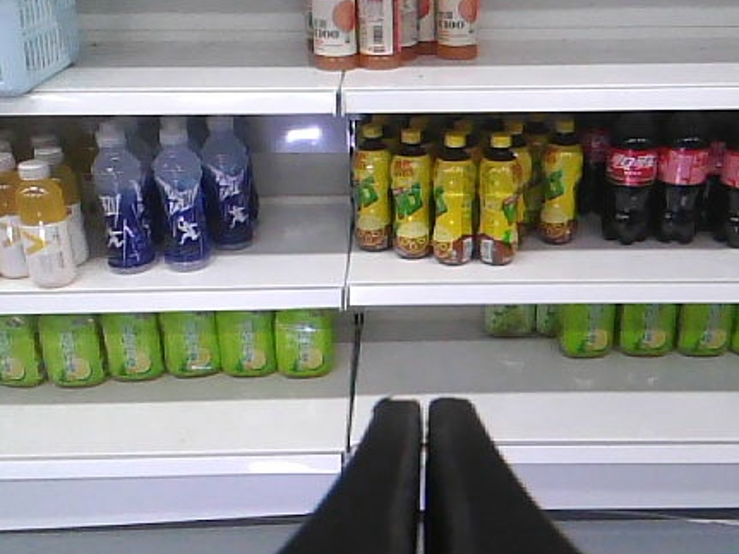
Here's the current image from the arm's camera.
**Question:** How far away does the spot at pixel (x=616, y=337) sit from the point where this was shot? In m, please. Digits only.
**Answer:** 1.552

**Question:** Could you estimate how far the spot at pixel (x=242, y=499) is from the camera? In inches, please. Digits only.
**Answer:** 49.4

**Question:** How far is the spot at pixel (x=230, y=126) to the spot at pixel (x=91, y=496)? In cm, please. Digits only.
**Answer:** 56.5

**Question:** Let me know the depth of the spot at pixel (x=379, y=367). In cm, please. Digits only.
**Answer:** 137.5

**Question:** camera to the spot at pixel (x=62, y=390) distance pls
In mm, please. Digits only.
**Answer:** 1327

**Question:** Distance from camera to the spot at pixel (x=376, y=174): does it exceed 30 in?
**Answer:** Yep

